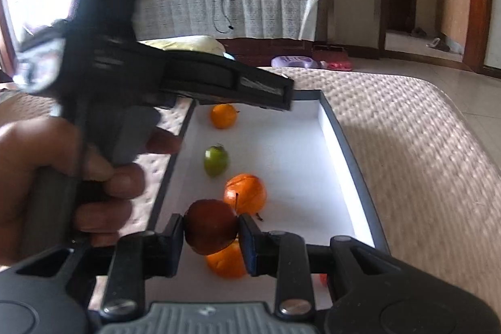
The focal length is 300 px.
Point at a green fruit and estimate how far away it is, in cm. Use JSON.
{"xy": [216, 160], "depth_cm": 31.3}
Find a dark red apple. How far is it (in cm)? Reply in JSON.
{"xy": [210, 232], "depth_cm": 12.2}
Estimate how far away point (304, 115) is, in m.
0.386
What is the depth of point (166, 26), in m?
1.821
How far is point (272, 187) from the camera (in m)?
0.293
